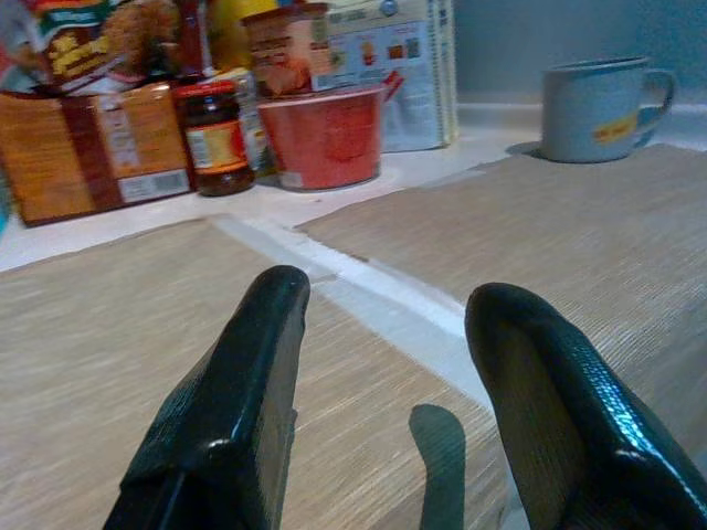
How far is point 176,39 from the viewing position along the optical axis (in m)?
0.45

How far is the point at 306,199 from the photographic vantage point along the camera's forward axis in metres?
0.42

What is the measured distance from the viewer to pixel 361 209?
1.180ft

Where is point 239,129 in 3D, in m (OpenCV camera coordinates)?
(-0.122, -0.137, 0.458)

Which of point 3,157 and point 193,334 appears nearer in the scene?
point 193,334

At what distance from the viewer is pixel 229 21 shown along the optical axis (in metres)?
0.49

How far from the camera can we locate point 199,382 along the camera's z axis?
0.215 feet

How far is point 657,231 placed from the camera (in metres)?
0.26

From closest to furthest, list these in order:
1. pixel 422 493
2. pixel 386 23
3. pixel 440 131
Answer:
pixel 422 493
pixel 386 23
pixel 440 131

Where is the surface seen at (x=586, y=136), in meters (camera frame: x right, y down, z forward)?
(0.201, -0.112, 0.393)

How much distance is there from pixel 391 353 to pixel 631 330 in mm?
98

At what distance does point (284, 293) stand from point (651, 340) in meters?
0.17

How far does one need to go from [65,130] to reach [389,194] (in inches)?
12.38

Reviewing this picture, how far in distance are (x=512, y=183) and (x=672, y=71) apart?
201 mm

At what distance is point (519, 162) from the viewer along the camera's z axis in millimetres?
430

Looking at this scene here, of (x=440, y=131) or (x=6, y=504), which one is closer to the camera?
(x=6, y=504)

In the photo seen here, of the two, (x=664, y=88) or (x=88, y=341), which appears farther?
(x=664, y=88)

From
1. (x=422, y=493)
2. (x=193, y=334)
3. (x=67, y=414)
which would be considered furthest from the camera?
(x=193, y=334)

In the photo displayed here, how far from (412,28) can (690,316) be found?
0.40 m

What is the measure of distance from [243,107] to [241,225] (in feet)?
0.59

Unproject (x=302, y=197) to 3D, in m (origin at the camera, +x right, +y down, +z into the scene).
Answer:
(-0.053, -0.063, 0.427)

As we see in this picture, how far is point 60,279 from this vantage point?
0.30m

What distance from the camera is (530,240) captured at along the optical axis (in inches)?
10.46
